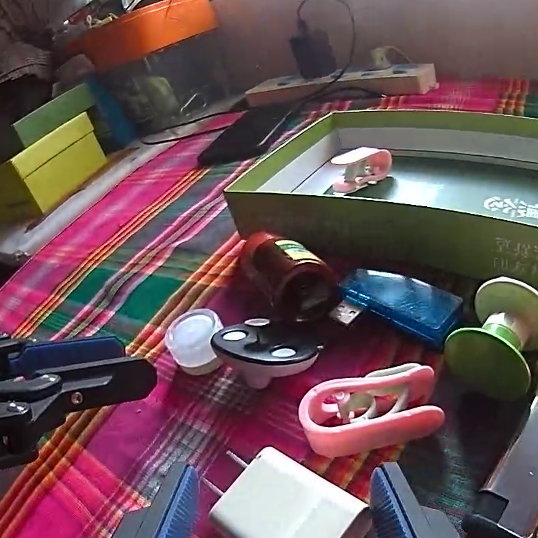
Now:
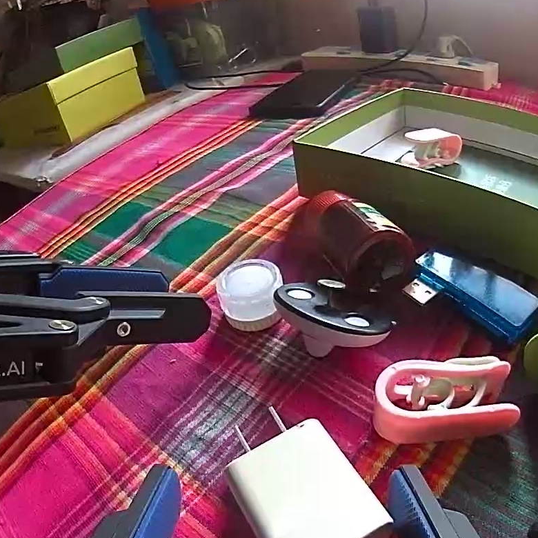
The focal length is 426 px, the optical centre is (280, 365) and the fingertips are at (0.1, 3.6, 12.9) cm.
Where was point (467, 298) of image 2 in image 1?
[389, 311]
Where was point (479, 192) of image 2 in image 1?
[400, 207]
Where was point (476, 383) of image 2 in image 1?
[398, 391]
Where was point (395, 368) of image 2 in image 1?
[317, 390]
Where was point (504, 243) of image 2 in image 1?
[429, 249]
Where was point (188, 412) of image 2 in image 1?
[153, 454]
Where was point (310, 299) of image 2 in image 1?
[242, 339]
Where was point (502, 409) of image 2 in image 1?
[420, 411]
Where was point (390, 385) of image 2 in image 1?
[315, 405]
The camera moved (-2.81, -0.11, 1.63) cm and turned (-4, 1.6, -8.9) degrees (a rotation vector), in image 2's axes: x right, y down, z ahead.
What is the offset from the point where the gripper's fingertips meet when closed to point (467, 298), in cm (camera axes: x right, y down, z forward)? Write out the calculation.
Match in image 1: (389, 311)
Lens distortion: too large to triangulate
Estimated depth ~ 15.0 cm
Right of the camera ~ 7.1 cm
Down from the camera ~ -2.6 cm
From the fingertips = (right, down, depth) - fingertips = (7.1, -2.6, 15.0) - (0.1, 3.6, 12.9) = (7.0, -6.2, 2.1) cm
Would closing now pinch that exact spot? no
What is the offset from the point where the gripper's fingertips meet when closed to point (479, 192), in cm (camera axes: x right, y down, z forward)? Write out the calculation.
Match in image 1: (400, 207)
Lens distortion: too large to triangulate
Estimated depth ~ 15.7 cm
Right of the camera ~ 8.5 cm
Down from the camera ~ -7.4 cm
From the fingertips = (right, down, depth) - fingertips = (8.5, -7.4, 15.7) - (0.1, 3.6, 12.9) = (8.4, -11.0, 2.8) cm
Would closing now pinch that exact spot? no
